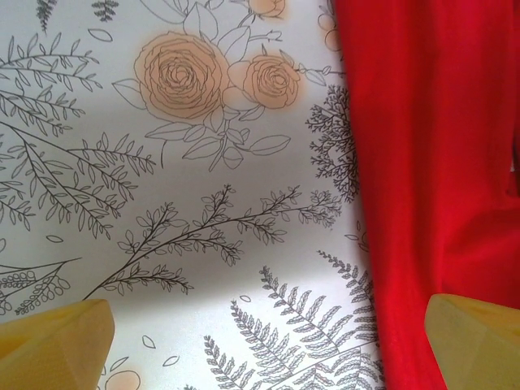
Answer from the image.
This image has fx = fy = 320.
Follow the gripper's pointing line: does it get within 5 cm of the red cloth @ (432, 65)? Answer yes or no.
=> no
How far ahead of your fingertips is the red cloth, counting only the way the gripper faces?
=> 10.7 cm
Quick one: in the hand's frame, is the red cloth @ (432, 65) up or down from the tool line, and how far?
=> up by 6.2 cm
